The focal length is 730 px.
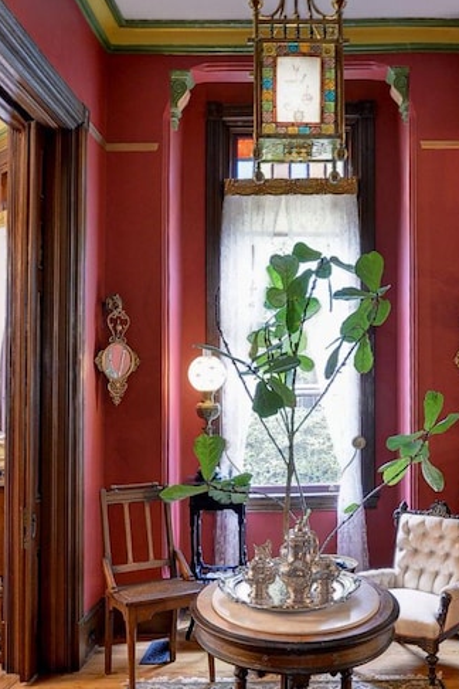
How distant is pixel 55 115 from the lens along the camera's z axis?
454 cm

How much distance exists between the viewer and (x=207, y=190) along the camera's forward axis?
606cm

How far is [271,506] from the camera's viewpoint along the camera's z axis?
5.78m

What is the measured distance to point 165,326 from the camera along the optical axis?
5.28m

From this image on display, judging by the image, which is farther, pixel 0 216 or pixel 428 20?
pixel 0 216

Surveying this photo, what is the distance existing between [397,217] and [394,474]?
2713 millimetres

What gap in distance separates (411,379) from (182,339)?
188cm

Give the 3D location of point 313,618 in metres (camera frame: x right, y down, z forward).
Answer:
(0.31, 1.01, 2.59)

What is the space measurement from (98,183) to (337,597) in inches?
136

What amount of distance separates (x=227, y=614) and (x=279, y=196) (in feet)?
13.1

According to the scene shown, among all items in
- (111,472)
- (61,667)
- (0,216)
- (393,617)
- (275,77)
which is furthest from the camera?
(0,216)

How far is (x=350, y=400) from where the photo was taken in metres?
5.76

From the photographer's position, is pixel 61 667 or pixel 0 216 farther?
pixel 0 216

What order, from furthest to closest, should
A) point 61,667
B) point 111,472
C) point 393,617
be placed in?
point 111,472
point 61,667
point 393,617

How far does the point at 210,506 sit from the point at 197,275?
1878 mm

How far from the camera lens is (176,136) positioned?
18.9 ft

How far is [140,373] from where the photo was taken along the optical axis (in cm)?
525

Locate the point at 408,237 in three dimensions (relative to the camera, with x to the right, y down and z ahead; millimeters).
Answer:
(1295, -759, 5275)

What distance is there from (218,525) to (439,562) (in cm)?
177

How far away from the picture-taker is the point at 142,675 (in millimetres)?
4338

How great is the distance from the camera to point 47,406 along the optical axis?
15.1ft

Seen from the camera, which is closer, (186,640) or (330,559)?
(330,559)

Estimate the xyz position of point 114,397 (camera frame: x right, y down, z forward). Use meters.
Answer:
(-0.79, 0.38, 5.13)
